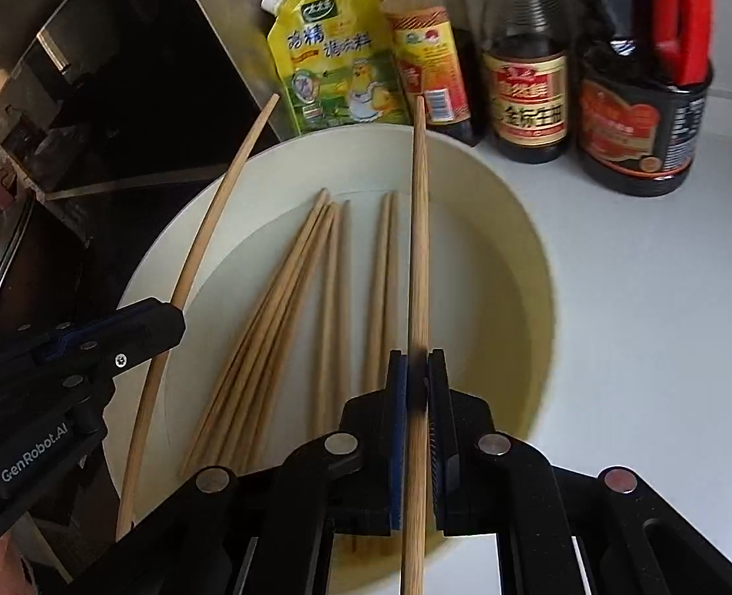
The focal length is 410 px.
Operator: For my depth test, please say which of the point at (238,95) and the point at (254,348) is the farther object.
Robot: The point at (238,95).
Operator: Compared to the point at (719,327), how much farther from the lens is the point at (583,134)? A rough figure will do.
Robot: Approximately 7 centimeters.
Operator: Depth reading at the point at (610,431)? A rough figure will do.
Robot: Approximately 18 centimeters.
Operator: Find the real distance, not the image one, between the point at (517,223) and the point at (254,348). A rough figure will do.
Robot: Approximately 18 centimeters.
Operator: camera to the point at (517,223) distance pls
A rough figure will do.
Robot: Approximately 19 centimeters.
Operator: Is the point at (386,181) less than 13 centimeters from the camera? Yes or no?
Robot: No.
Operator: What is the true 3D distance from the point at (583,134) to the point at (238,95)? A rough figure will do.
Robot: Approximately 30 centimeters.
